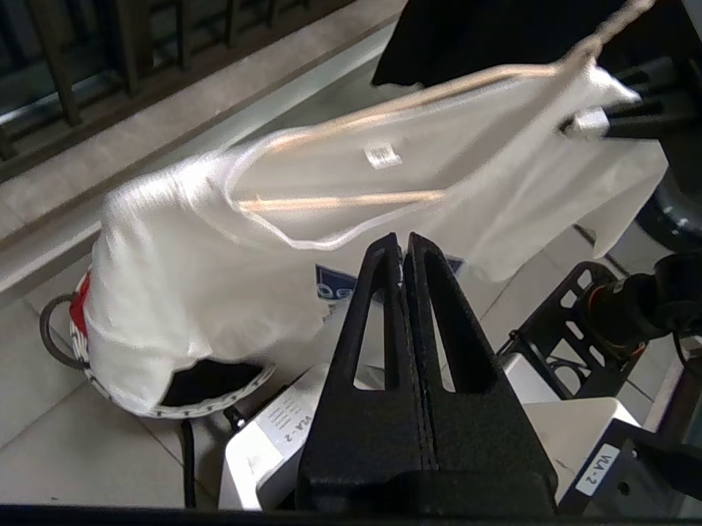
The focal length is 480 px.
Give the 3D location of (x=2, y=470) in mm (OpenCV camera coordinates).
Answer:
(-674, 401, 917)

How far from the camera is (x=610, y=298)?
1.922 feet

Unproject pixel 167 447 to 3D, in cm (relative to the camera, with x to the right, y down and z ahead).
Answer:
(-38.4, 38.6, 99.0)

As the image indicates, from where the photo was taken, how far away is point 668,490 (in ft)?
0.98

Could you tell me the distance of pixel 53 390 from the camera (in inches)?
37.24

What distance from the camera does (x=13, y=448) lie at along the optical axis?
0.92m

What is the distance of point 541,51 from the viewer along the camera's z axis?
0.70m

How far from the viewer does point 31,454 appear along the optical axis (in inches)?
36.71

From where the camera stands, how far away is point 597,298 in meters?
0.61

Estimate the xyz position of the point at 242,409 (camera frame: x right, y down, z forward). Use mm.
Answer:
(-209, 282, 914)

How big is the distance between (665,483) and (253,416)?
28.26 inches

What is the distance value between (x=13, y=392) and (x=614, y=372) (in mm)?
1062

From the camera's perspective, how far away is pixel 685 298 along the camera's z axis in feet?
1.61

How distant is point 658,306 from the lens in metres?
0.53
